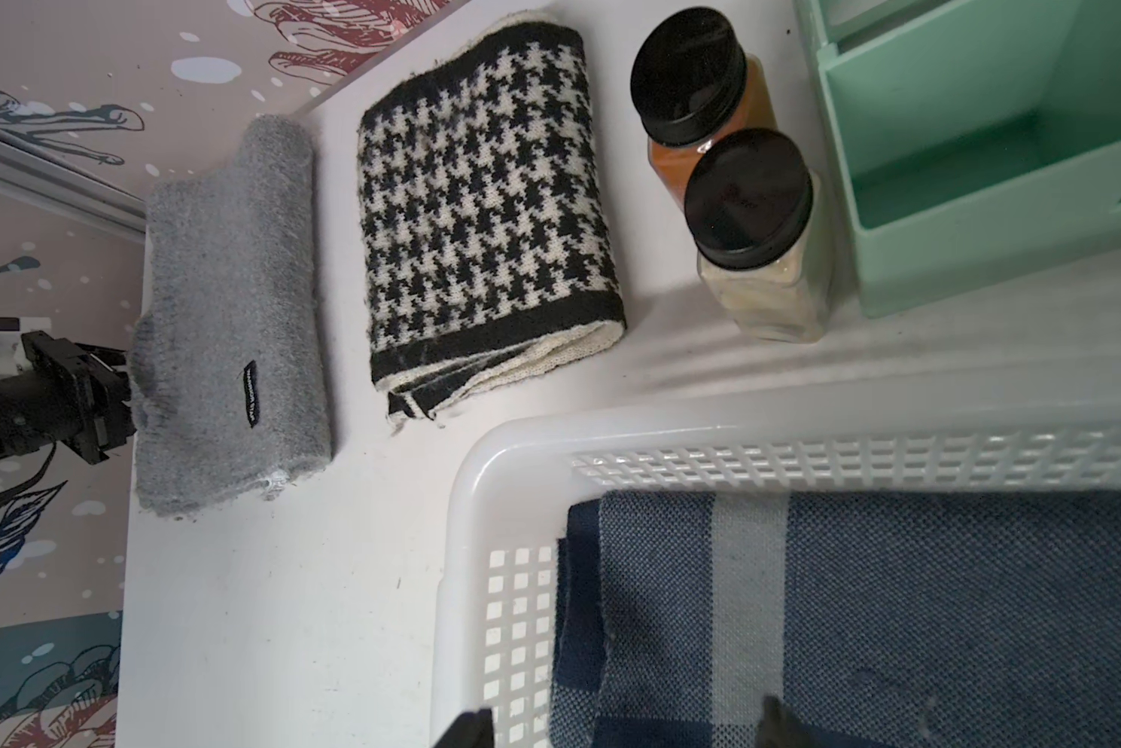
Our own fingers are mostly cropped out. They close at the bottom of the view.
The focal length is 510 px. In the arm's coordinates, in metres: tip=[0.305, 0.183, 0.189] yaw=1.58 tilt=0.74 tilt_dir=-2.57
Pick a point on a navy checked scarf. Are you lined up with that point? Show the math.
Navy checked scarf: at (951, 665)
Spot straight below the gripper: (761, 622)
Offset right in the image ≈ 0.067 m
Offset up in the image ≈ -0.010 m
Image right, in the arm's axes = (cos(yaw), sin(yaw)) = (cos(1.58), sin(1.58)) = (-0.009, 1.000)
Image up, in the arm's axes = (-sin(yaw), cos(yaw)) = (-1.000, -0.009)
Move = offset right × image right + offset up × image up = 0.067 × (-0.009, 1.000) + (-0.010) × (-1.000, -0.009) = (0.009, 0.067) m
New position = tip + move = (0.305, 0.183) + (0.009, 0.067) = (0.314, 0.250) m
Distance to move = √(0.009² + 0.067²) = 0.068 m
Lined up (within 0.02 m)? 0.068 ≥ 0.02, so no
